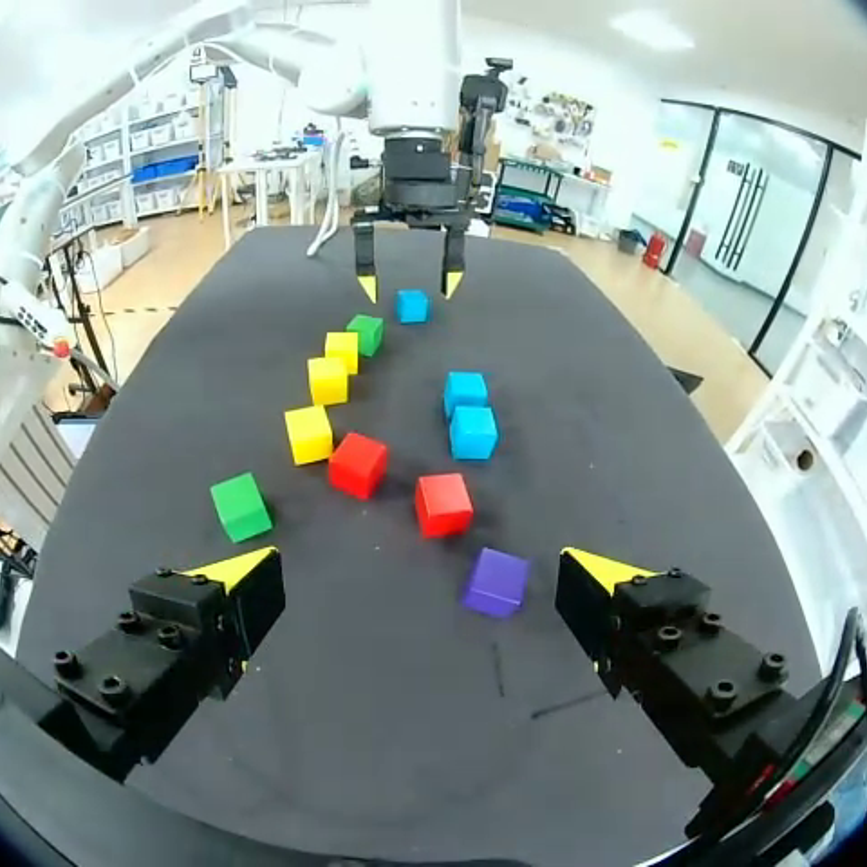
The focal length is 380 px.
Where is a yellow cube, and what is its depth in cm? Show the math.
Location: (307, 425)
Edge pixels: (303, 409), (316, 460)
Apparent size = √((316 - 303)² + (460 - 409)²) = 53 px
Actual size ≈ 3.9 cm
Depth = focal length × actual size / apparent size = 380 × 3.9 / 53 = 28.0 cm
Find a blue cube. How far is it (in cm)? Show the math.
Location: (472, 423)
Edge pixels: (474, 407), (474, 459)
Apparent size = 459 - 407 = 52 px
Actual size ≈ 4.1 cm
Depth = focal length × actual size / apparent size = 380 × 4.1 / 52 = 30.0 cm
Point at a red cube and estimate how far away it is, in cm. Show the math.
Location: (445, 510)
Edge pixels: (439, 476), (448, 533)
Apparent size = √((448 - 439)² + (533 - 476)²) = 58 px
Actual size ≈ 3.8 cm
Depth = focal length × actual size / apparent size = 380 × 3.8 / 58 = 24.9 cm
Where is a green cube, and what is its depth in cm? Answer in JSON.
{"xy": [244, 515], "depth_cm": 20.6}
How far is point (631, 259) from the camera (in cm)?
382.6
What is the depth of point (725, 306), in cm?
296.3
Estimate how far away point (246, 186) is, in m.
3.202
